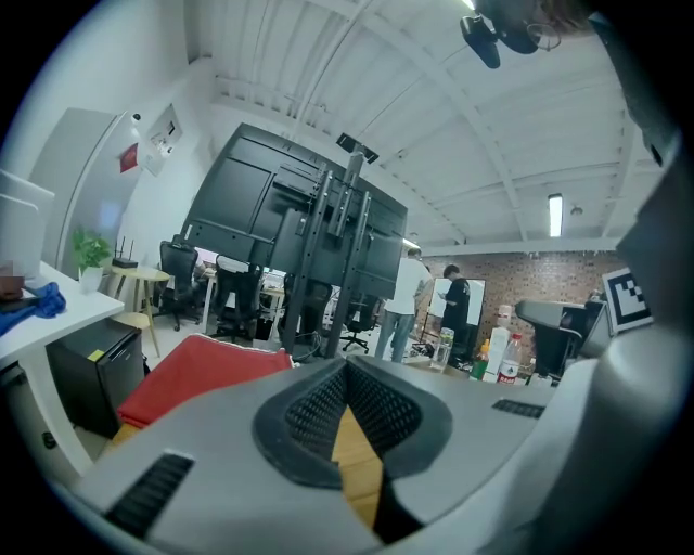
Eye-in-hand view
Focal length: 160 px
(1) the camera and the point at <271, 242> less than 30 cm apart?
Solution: No.
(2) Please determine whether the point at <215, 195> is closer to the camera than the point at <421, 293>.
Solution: Yes.
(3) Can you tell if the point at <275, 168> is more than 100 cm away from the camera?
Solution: No.
